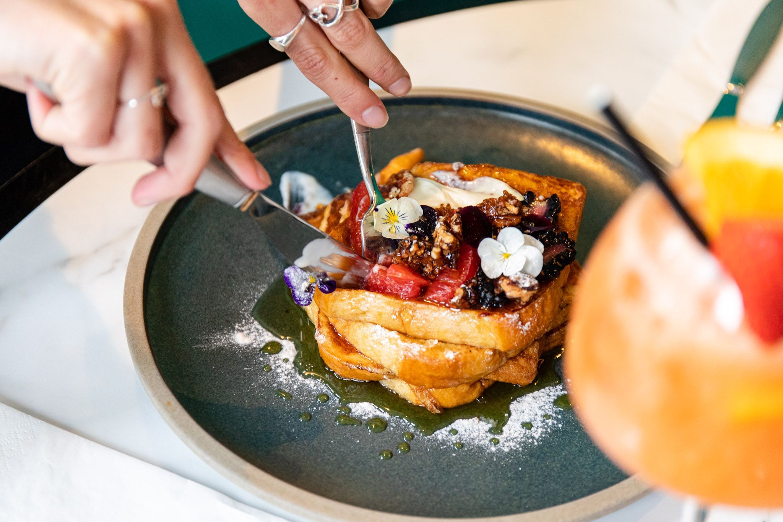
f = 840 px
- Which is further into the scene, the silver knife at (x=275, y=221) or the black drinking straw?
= silver knife
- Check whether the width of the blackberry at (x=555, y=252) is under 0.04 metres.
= Yes
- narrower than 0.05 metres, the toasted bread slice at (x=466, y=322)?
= No
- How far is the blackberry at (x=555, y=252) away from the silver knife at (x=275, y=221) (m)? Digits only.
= 0.143
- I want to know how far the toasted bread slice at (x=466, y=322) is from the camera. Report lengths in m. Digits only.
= 0.414
